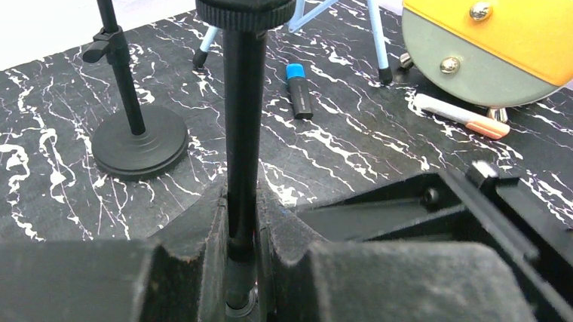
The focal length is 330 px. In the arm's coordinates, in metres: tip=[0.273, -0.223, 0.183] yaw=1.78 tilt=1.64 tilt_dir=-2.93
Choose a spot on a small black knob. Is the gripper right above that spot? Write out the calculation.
Small black knob: pixel (96, 50)
Going straight down, the gripper lands at: (232, 306)
Gap right in the image ≈ -0.123 m
Gap up in the image ≈ 0.154 m
Image right, in the arm's axes = (cos(yaw), sin(yaw)) = (cos(1.78), sin(1.78)) = (-0.208, 0.978)
Image up, in the arm's axes = (-sin(yaw), cos(yaw)) = (-0.978, -0.208)
Move = gap right × image right + gap up × image up = -0.123 × (-0.208, 0.978) + 0.154 × (-0.978, -0.208) = (-0.125, -0.152) m
New position = tip + move = (0.273, -0.223) + (-0.125, -0.152) = (0.148, -0.375) m
Length of the move = √((-0.125)² + (-0.152)²) = 0.197 m
Lined up (within 0.02 m)? 0.197 ≥ 0.02, so no
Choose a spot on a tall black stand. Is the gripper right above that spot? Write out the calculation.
Tall black stand: pixel (139, 148)
Going straight down, the gripper lands at: (232, 306)
Gap right in the image ≈ -0.111 m
Gap up in the image ≈ 0.158 m
Image right, in the arm's axes = (cos(yaw), sin(yaw)) = (cos(1.78), sin(1.78)) = (-0.208, 0.978)
Image up, in the arm's axes = (-sin(yaw), cos(yaw)) = (-0.978, -0.208)
Move = gap right × image right + gap up × image up = -0.111 × (-0.208, 0.978) + 0.158 × (-0.978, -0.208) = (-0.131, -0.141) m
New position = tip + move = (0.273, -0.223) + (-0.131, -0.141) = (0.142, -0.364) m
Length of the move = √((-0.131)² + (-0.141)²) = 0.192 m
Lined up (within 0.02 m)? 0.192 ≥ 0.02, so no
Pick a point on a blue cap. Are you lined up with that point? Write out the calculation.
Blue cap: pixel (294, 69)
Going straight down, the gripper lands at: (232, 306)
Gap right in the image ≈ 0.080 m
Gap up in the image ≈ 0.324 m
Image right, in the arm's axes = (cos(yaw), sin(yaw)) = (cos(1.78), sin(1.78)) = (-0.208, 0.978)
Image up, in the arm's axes = (-sin(yaw), cos(yaw)) = (-0.978, -0.208)
Move = gap right × image right + gap up × image up = 0.080 × (-0.208, 0.978) + 0.324 × (-0.978, -0.208) = (-0.334, 0.011) m
New position = tip + move = (0.273, -0.223) + (-0.334, 0.011) = (-0.061, -0.212) m
Length of the move = √((-0.334)² + 0.011²) = 0.334 m
Lined up (within 0.02 m)? 0.334 ≥ 0.02, so no
